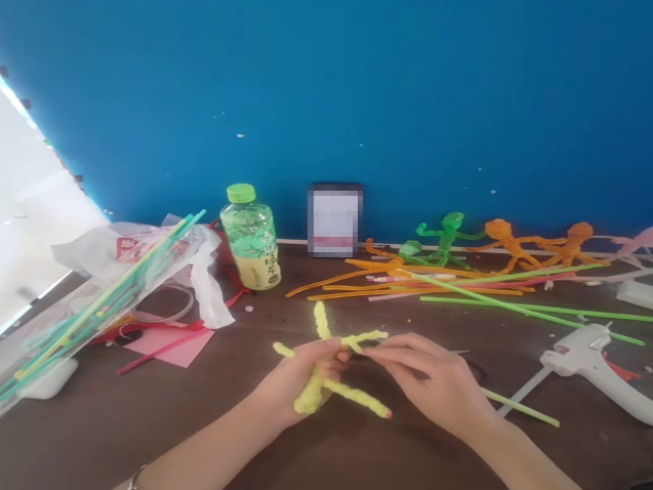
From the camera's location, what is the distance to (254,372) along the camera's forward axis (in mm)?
368

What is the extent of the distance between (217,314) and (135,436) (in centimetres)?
17.1

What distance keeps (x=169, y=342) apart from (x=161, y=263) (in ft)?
0.43

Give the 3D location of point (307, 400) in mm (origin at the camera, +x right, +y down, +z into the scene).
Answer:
(-19, 188, 298)

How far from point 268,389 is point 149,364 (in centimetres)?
17.2

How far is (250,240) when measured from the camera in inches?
15.11

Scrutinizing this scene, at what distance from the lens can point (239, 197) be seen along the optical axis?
349 mm

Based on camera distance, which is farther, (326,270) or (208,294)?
(326,270)

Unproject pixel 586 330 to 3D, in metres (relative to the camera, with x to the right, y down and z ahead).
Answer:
(0.303, 0.134, 0.417)

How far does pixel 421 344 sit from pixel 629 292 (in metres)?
0.36

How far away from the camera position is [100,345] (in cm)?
39.0

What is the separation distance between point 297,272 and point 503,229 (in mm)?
314

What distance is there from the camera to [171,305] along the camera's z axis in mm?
462

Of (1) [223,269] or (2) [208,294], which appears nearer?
(2) [208,294]

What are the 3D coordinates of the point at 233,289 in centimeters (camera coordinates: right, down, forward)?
(-14.0, 8.8, 47.6)

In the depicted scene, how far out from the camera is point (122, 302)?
0.38 metres

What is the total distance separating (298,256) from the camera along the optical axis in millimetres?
547

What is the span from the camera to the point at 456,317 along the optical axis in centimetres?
44.6

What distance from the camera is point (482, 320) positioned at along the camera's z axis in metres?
0.44

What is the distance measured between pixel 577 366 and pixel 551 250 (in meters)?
0.24

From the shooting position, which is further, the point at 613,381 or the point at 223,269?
the point at 223,269
